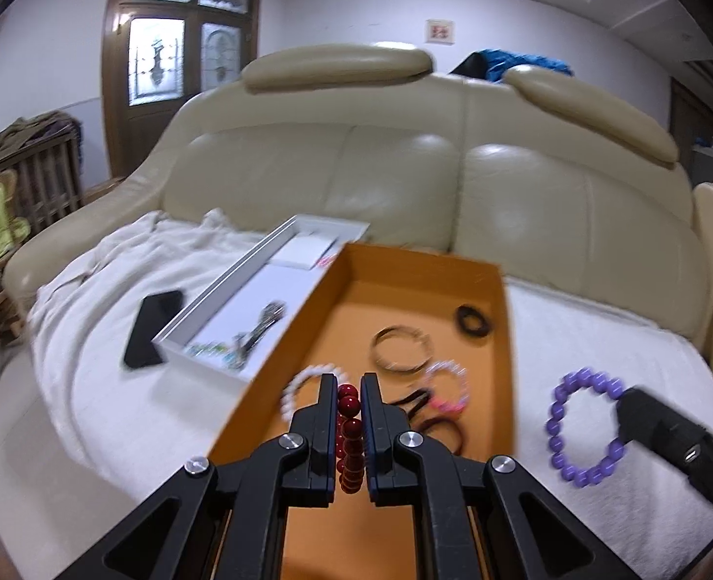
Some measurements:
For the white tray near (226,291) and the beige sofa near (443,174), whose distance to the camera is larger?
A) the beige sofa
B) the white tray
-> A
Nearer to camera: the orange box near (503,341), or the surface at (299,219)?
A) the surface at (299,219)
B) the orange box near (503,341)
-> B
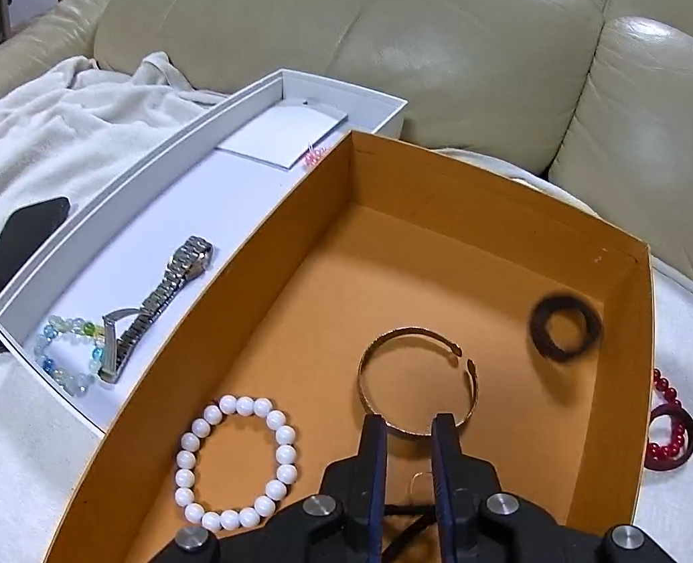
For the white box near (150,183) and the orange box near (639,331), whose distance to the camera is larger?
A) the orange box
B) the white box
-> B
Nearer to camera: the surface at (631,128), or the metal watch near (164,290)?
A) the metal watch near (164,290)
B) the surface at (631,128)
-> A
